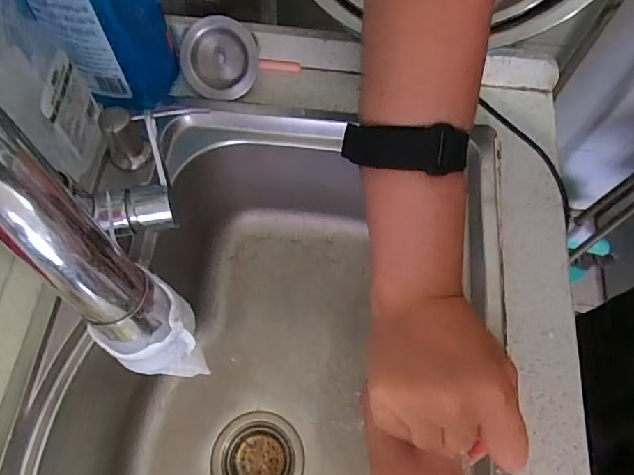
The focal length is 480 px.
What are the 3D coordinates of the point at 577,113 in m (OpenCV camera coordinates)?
(0.547, -0.261, 1.007)

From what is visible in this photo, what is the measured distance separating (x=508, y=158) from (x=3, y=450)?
54.5 cm

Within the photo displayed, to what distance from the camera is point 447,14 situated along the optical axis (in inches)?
9.63

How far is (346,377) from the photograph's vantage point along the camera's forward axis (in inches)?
23.71

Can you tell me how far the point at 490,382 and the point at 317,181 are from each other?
37.6 cm

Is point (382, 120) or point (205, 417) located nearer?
point (382, 120)

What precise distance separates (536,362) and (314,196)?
1.031 feet

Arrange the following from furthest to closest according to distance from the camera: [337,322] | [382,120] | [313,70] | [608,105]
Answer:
[608,105] > [337,322] > [313,70] > [382,120]

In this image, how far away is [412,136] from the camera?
260mm

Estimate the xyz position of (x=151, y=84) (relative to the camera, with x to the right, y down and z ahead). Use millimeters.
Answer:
(-174, -160, 506)

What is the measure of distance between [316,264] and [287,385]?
0.163 meters

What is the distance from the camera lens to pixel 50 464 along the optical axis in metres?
0.425

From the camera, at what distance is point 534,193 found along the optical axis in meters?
0.503

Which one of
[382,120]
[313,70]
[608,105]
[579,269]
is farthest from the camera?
[579,269]

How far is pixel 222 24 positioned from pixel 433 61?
0.334 metres

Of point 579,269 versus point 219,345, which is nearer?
point 219,345

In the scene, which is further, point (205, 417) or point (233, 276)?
point (233, 276)

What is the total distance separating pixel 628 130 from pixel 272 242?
849 millimetres

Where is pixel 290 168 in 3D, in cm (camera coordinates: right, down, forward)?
(-3.2, -8.2, 57.0)

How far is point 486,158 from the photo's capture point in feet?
1.692

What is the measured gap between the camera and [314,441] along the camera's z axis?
1.920 ft

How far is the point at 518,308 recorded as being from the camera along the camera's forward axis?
45.3 cm

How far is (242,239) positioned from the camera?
662 millimetres
